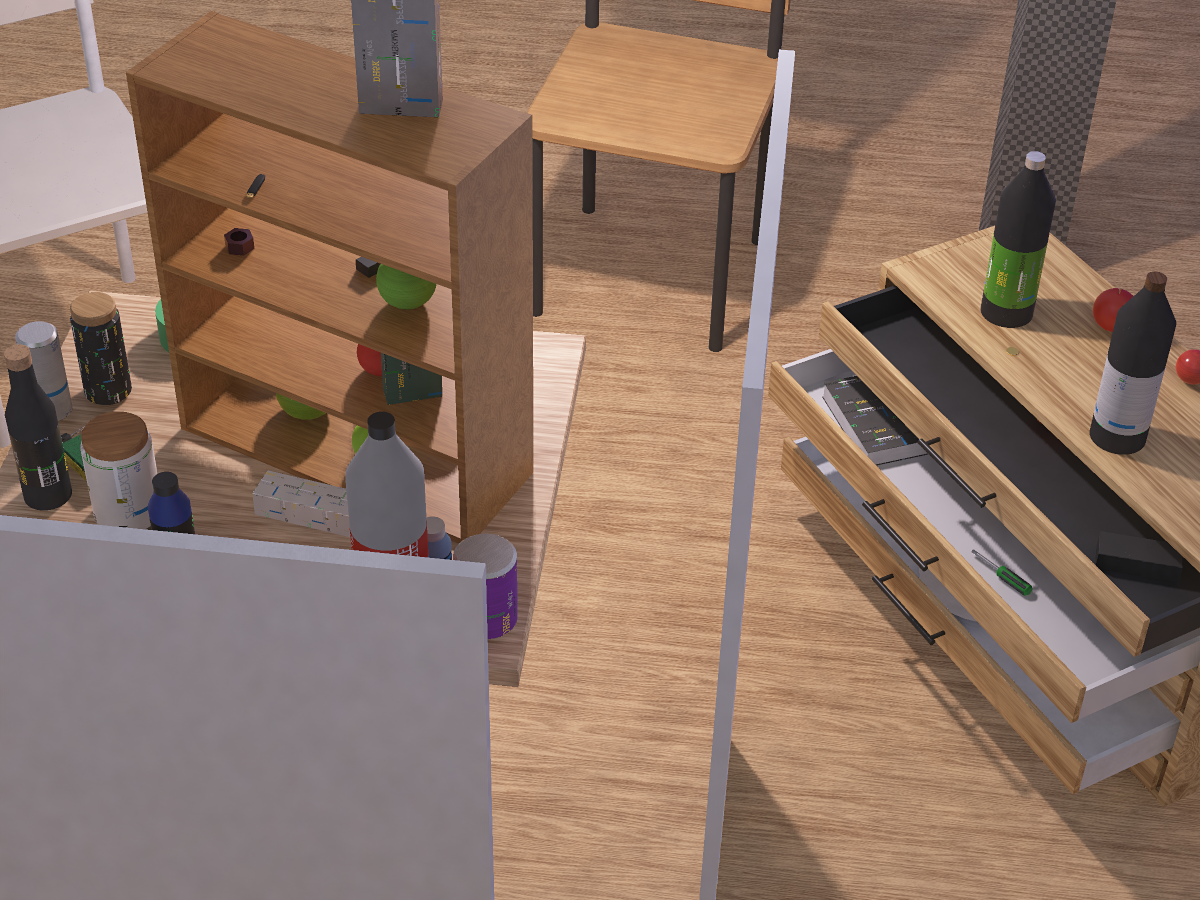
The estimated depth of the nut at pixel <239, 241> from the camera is 8.3 feet.
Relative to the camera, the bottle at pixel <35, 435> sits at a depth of 8.3 feet.
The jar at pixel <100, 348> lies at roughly 8.8 feet from the camera.
